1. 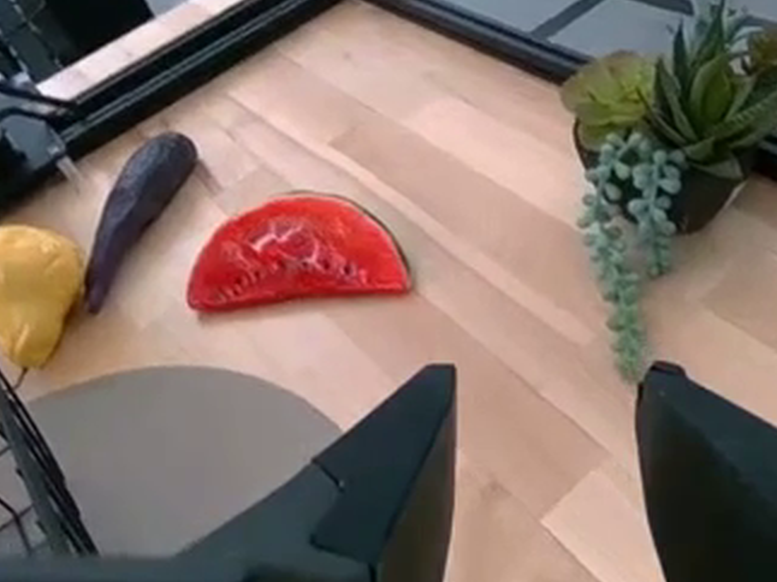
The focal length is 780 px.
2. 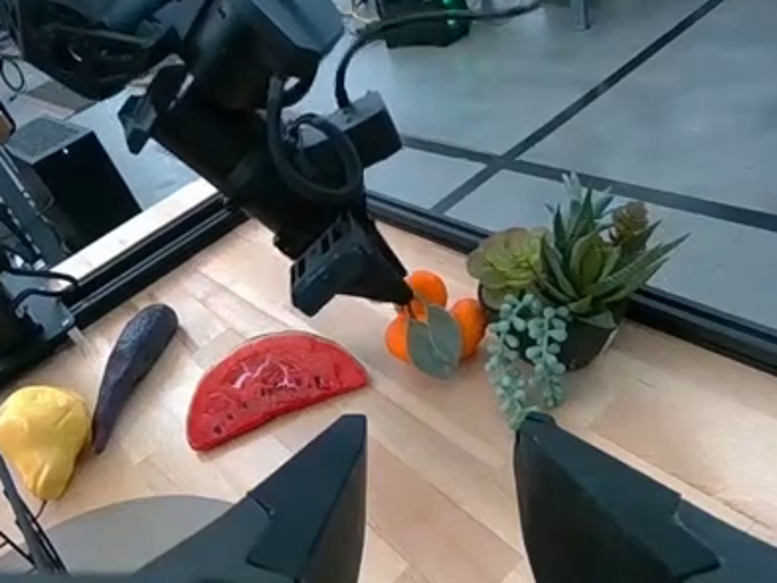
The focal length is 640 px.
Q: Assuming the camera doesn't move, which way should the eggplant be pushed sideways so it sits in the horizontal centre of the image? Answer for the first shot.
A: right
